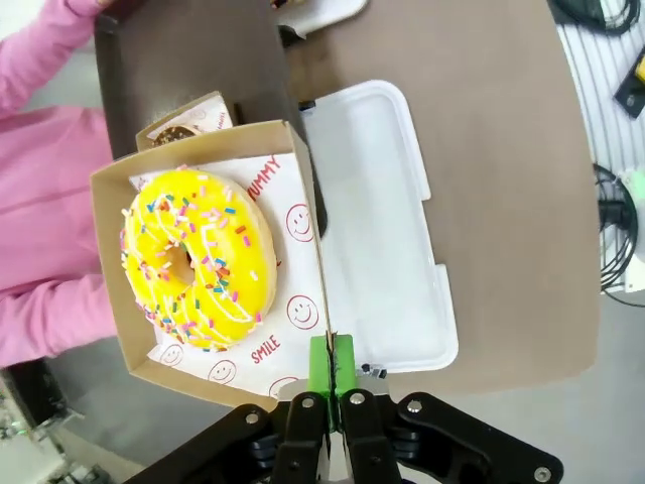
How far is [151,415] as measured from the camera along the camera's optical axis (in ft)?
8.76

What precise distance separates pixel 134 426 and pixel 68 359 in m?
1.06

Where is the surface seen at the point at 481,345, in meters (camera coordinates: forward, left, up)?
(0.554, -0.266, -0.164)

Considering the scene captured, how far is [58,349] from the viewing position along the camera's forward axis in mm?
481

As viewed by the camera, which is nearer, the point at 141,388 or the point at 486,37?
the point at 486,37

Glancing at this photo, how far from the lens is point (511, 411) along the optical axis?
1.26 metres

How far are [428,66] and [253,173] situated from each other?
0.41m

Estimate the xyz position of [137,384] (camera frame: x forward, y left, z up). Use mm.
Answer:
(2598, 1518, -1137)

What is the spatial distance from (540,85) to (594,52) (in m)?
0.23

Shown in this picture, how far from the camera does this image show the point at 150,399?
2.59 meters

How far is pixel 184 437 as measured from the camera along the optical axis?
8.370 ft

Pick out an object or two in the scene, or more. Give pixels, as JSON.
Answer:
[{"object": "yellow donut", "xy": [197, 260]}]

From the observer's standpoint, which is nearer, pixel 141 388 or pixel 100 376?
pixel 141 388

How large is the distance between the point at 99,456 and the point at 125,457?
1.05 m

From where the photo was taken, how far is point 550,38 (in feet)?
1.25

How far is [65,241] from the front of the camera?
1.746ft

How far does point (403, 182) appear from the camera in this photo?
51.7 cm

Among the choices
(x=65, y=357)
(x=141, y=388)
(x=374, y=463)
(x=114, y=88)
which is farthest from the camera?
(x=65, y=357)
